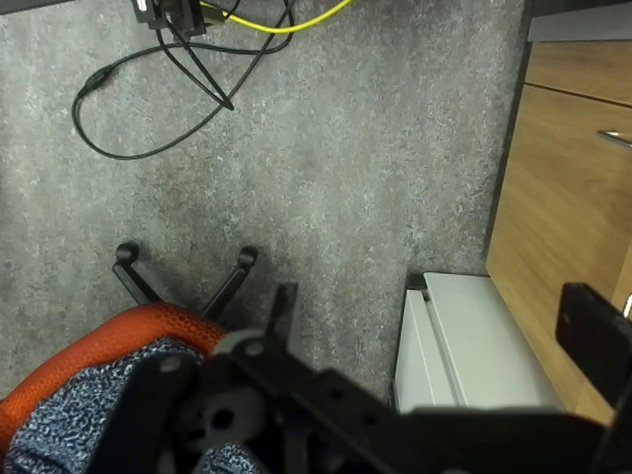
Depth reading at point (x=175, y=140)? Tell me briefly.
Its depth is about 1.28 meters.
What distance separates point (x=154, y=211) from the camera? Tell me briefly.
Its depth is about 1.37 meters.
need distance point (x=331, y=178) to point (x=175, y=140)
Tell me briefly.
0.42 meters or so.
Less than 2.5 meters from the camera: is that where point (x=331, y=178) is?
yes
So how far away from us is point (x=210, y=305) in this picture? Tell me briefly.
Approximately 1.35 meters.
